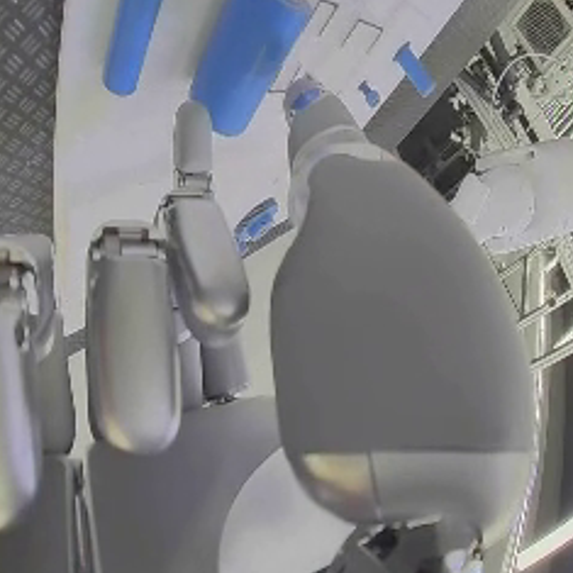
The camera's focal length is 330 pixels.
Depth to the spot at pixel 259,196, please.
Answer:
Along the camera's viewing axis, the spot at pixel 259,196 is 0.353 metres out.
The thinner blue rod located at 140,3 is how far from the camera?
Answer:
The thinner blue rod located at 140,3 sits 0.078 metres from the camera.
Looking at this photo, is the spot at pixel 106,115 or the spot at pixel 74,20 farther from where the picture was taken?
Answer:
Comparing the spot at pixel 74,20 and the spot at pixel 106,115, the more distant object is the spot at pixel 106,115.
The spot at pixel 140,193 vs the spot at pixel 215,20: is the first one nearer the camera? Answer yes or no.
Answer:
no
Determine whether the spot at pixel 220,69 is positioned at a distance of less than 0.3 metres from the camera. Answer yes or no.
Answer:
yes
